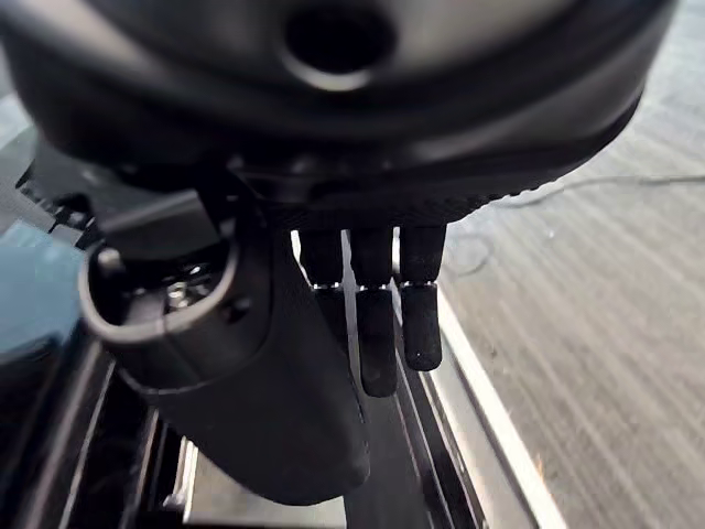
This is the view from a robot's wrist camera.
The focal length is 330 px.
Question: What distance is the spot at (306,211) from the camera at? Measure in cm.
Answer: 6.9cm.

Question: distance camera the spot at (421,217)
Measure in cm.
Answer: 7.8cm.

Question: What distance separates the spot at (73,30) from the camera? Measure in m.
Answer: 0.038m.

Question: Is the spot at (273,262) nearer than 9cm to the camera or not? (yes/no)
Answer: Yes.

